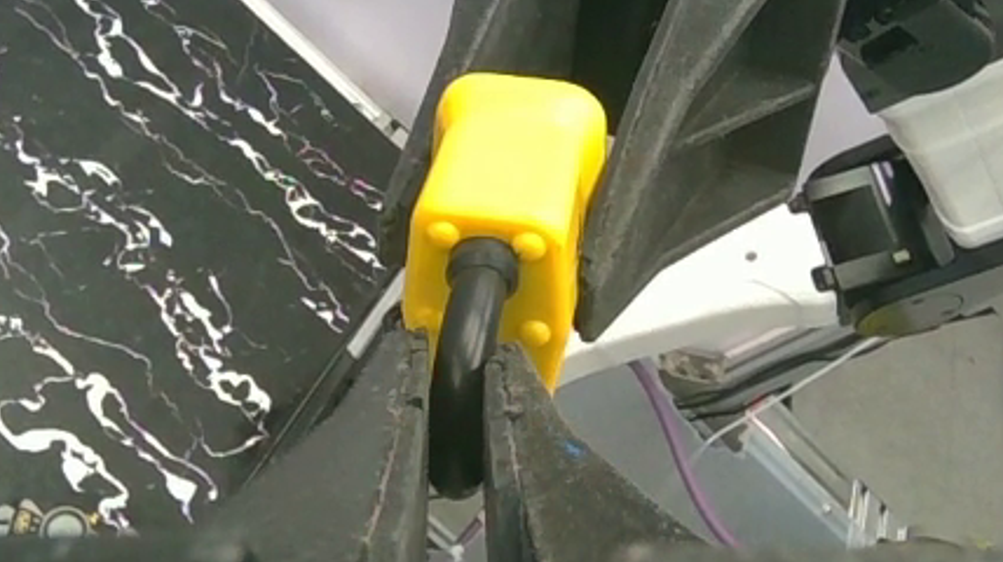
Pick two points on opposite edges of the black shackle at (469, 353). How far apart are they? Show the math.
Real span ≈ 3.8 cm
Edge pixels: (445, 494), (489, 240)
Apparent span = sqrt((489 - 445)^2 + (494 - 240)^2) = 258 px
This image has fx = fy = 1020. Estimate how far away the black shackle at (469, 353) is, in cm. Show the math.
Distance = focal length * real span / apparent span = 1020 * 3.8 / 258 = 15.0 cm
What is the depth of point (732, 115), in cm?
18.8
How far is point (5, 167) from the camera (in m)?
0.62
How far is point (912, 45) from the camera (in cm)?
31.0
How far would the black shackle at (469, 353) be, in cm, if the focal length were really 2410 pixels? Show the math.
Distance = focal length * real span / apparent span = 2410 * 3.8 / 258 = 35.5 cm
